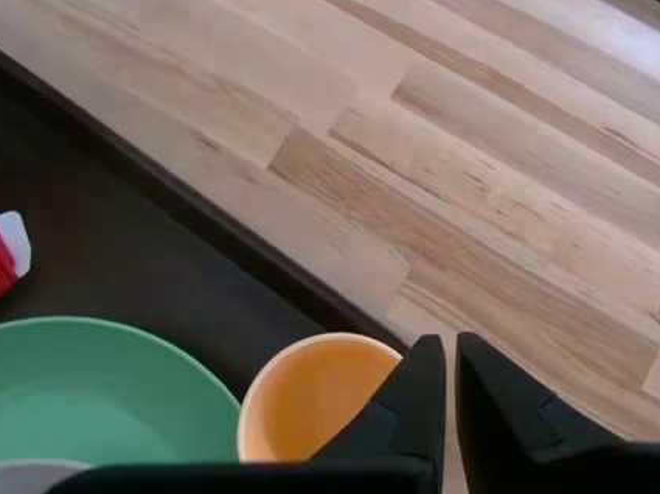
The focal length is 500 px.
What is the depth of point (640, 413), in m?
0.323
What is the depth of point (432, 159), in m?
0.351
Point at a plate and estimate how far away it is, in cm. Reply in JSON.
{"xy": [72, 389], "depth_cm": 29.0}
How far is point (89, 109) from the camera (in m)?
0.344
